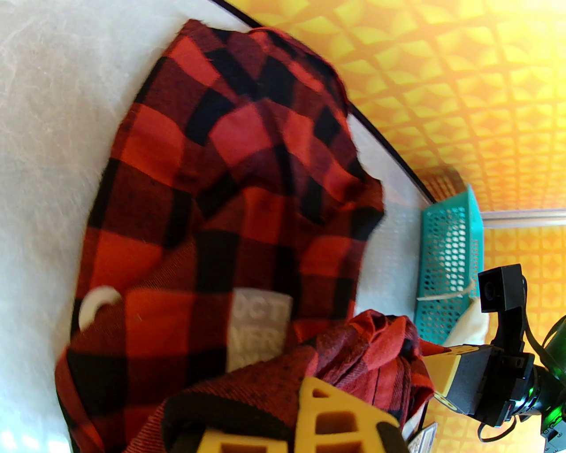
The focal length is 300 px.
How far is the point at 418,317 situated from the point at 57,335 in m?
0.506

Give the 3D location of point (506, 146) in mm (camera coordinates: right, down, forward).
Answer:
(357, -143, 346)

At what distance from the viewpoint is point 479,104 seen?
0.932 ft

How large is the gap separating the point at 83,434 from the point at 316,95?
0.311m

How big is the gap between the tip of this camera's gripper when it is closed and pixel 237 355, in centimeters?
11.0

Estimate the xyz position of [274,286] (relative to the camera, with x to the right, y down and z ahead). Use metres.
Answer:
(-0.006, 0.039, 0.221)

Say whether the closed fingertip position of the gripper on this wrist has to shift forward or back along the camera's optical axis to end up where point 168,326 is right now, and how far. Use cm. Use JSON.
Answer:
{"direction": "forward", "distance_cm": 5.6}

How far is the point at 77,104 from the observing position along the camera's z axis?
0.125 meters

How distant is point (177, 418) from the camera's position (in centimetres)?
5.6

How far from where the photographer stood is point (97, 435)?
0.336 feet

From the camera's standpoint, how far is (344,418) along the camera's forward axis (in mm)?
66

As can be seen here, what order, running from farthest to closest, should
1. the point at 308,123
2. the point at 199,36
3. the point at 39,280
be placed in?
the point at 308,123, the point at 199,36, the point at 39,280

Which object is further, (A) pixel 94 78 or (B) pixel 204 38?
(B) pixel 204 38

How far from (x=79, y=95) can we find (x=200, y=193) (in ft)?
0.345

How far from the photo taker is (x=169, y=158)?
165mm

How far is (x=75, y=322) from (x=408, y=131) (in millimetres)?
451

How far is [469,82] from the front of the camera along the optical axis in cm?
25.3

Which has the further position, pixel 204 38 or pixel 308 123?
pixel 308 123

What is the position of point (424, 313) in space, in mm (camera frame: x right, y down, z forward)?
(244, 135, 455)

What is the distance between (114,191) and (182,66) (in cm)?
9.1

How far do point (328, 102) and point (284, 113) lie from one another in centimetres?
6.6

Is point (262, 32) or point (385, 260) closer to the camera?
point (262, 32)

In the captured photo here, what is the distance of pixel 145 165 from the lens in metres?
0.153

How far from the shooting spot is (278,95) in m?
0.220

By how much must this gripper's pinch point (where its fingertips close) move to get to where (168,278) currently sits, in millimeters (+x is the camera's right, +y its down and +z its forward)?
(-56, -23, 58)

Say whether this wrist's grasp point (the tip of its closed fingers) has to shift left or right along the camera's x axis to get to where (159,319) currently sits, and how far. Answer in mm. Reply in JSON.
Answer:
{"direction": "left", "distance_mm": 60}

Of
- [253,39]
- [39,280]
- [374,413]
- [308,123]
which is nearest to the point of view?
[374,413]
